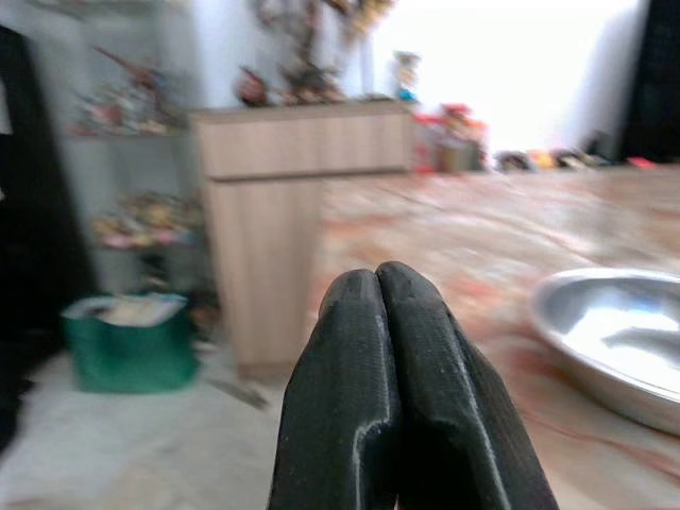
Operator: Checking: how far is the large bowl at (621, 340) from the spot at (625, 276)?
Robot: roughly 52 mm
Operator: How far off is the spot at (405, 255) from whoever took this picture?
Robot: roughly 535 mm
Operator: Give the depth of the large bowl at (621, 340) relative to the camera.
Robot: roughly 324 mm
